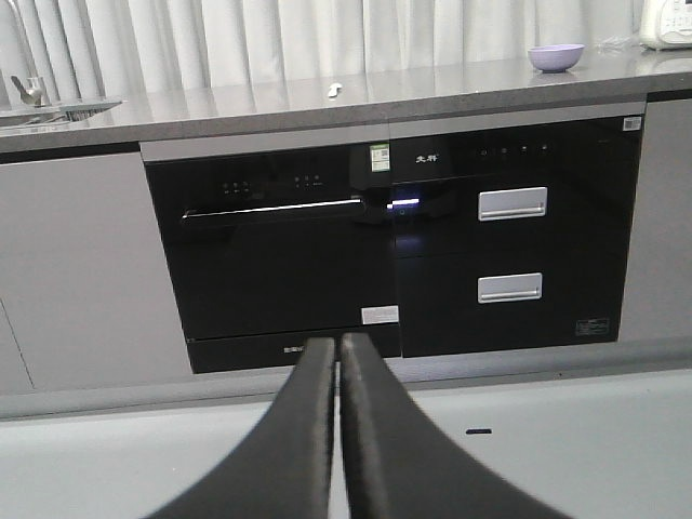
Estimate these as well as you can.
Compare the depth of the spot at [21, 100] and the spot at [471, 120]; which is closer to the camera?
spot at [471, 120]
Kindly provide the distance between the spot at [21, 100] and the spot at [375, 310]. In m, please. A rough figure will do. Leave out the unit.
1.4
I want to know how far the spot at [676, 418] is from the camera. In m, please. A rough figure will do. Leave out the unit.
1.3
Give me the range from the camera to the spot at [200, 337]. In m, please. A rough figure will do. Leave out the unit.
1.5
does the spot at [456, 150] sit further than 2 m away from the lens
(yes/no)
no
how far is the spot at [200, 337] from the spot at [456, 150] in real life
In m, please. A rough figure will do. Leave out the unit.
0.8
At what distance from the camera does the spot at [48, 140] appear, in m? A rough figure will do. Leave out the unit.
1.2
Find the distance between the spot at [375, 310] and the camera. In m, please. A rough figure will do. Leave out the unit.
1.4
